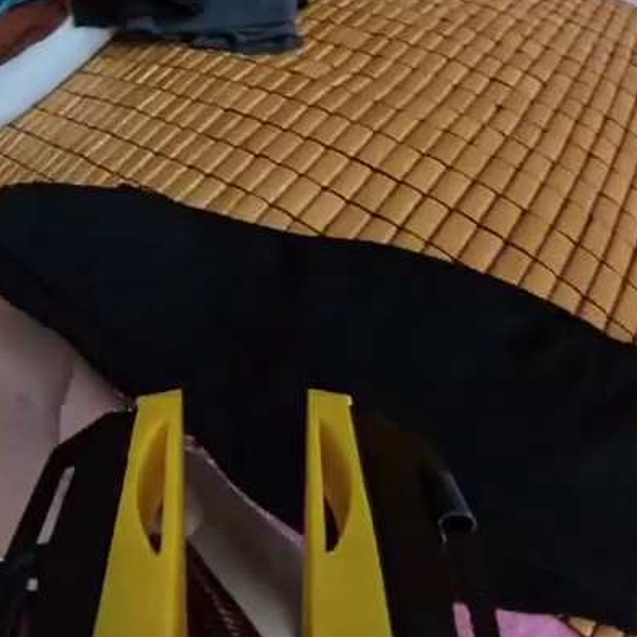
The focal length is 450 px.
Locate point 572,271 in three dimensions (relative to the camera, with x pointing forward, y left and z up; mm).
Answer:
(370, -221, 46)

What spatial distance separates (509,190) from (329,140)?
0.588 ft

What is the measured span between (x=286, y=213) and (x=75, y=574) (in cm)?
37.6

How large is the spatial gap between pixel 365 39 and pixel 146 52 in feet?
0.992

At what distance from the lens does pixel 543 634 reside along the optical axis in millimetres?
255

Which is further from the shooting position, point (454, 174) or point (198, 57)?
point (198, 57)

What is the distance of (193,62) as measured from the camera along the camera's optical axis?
544 millimetres

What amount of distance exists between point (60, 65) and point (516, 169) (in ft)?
2.003

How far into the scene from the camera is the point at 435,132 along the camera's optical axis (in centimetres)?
44.9

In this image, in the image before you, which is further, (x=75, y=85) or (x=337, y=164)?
(x=75, y=85)

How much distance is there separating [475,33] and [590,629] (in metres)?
0.667

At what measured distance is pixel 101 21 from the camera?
0.525 m

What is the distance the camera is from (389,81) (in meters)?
0.493

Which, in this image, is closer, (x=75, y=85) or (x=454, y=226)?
(x=454, y=226)

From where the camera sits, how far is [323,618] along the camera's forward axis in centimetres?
5.9

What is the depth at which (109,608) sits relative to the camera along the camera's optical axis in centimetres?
5.5

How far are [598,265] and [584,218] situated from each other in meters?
0.052

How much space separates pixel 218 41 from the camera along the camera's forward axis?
54.9 centimetres

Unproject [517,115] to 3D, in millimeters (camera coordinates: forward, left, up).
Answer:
(466, -223, 226)

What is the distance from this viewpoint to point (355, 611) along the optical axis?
0.061 metres

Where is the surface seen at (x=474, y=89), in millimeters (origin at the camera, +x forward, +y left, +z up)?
(485, -182, 263)
